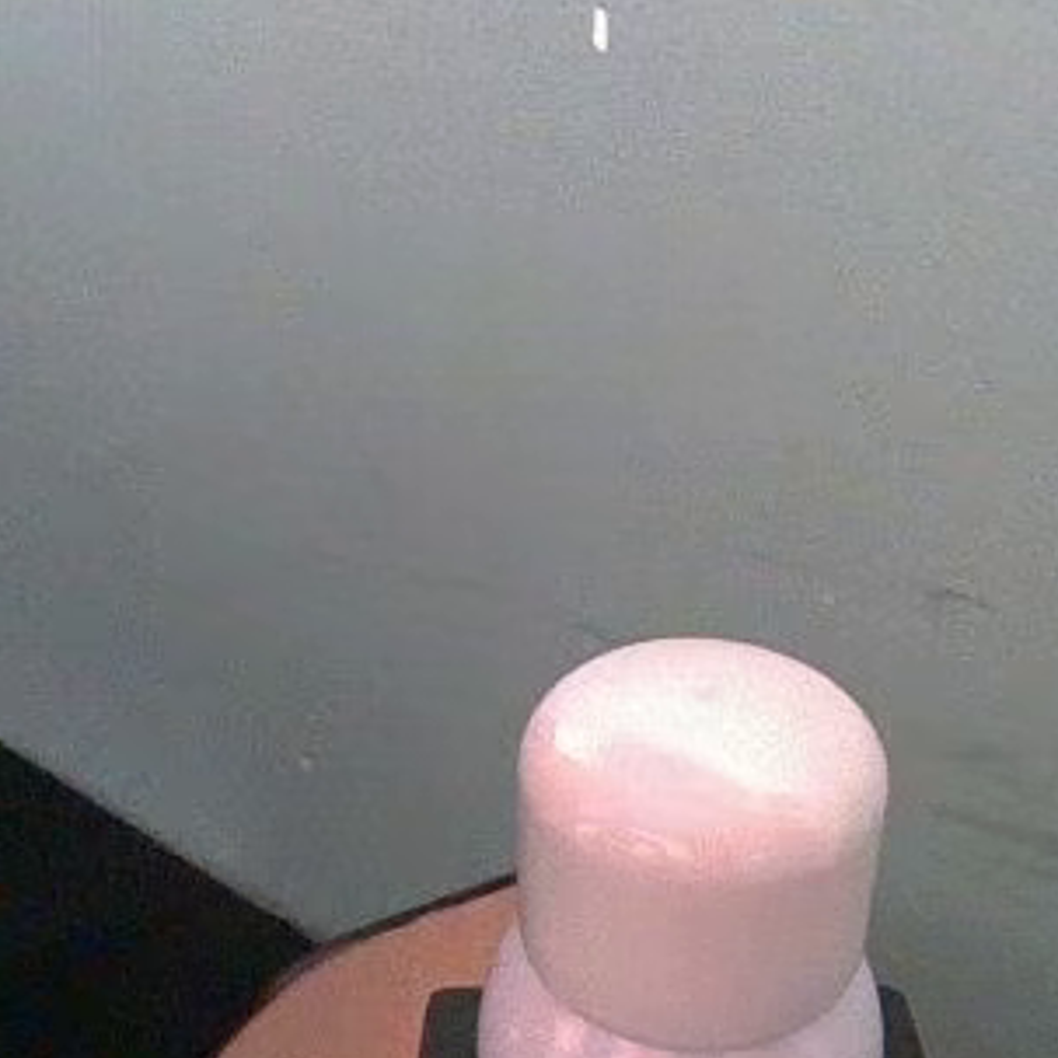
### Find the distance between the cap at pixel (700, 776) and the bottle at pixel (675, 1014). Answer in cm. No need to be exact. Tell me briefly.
About 2 cm.

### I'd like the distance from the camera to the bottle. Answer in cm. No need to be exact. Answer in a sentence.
The bottle sits about 12 cm away.

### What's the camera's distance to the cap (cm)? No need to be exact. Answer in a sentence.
I'd say 11 cm.

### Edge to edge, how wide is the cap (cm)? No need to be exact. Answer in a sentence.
It measures about 3 cm.

